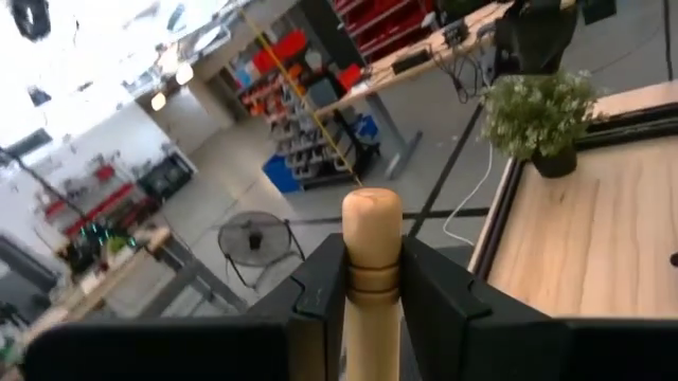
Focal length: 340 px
please estimate depth for the spot at <124, 145>
(in m) Answer: 4.87
Between the spot at <128, 119> and the spot at <622, 75>, which is further from where the shot was taken? Answer: spot at <128, 119>
Depth check: which is nearer the camera, the spot at <170, 48> or the spot at <484, 147>? Answer: spot at <484, 147>
How distant is the spot at <128, 119> from the spot at <124, 145> in m? Answer: 0.39
Which of the spot at <451, 328> and the spot at <2, 168> is at the front, depth-wise? Answer: spot at <451, 328>
What's the as-the-crow-flies distance from the spot at <451, 328> to the spot at <484, 147> in m? Answer: 2.66
Q: distance between the spot at <622, 75> and the spot at <170, 48> in m? Answer: 5.04
